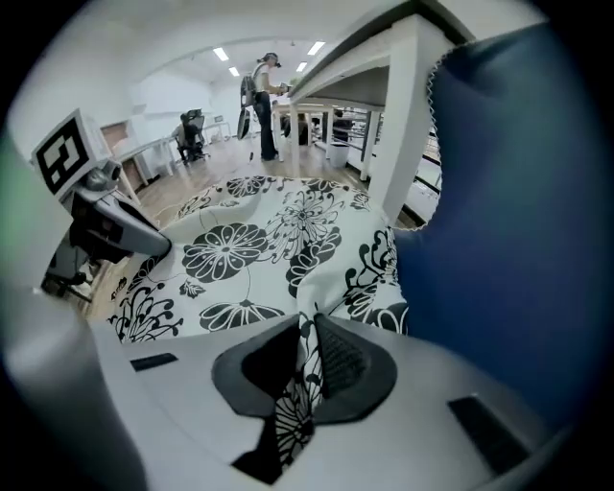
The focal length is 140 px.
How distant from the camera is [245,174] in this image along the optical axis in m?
1.628

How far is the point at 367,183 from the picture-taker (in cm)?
137.3

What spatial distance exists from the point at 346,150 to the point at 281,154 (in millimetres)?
949

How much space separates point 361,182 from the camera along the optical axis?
1.392 m

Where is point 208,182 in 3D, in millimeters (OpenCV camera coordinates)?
(-1229, -761, 1527)

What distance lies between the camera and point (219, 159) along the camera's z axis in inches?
94.07

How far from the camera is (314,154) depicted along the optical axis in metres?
2.217

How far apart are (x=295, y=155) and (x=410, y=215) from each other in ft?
3.419

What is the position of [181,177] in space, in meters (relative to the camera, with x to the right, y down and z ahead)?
(-2.089, -1.097, 1.843)

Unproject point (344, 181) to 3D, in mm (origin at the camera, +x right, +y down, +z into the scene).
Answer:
(388, -638, 1400)

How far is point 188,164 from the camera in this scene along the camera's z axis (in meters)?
2.538

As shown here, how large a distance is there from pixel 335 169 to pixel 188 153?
11.490 ft

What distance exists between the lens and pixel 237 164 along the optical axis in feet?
6.512

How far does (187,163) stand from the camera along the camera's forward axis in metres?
2.629

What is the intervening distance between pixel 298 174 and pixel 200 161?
2849mm

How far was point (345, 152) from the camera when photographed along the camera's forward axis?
5.300 ft

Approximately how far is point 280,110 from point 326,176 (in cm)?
109.8
